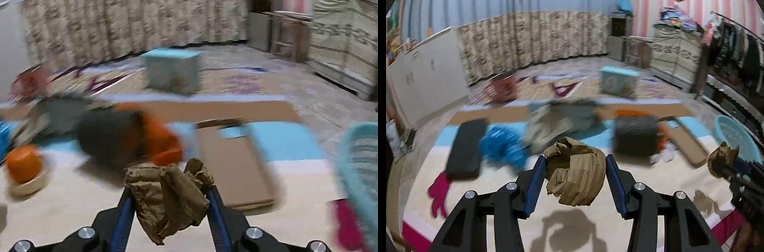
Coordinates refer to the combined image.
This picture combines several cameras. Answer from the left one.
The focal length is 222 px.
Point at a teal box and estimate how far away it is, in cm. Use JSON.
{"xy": [172, 71], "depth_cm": 39.7}
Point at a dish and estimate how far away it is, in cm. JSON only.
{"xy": [28, 188], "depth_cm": 20.8}
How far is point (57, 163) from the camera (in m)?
0.255
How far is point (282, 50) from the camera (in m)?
2.329
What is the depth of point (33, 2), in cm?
163.2
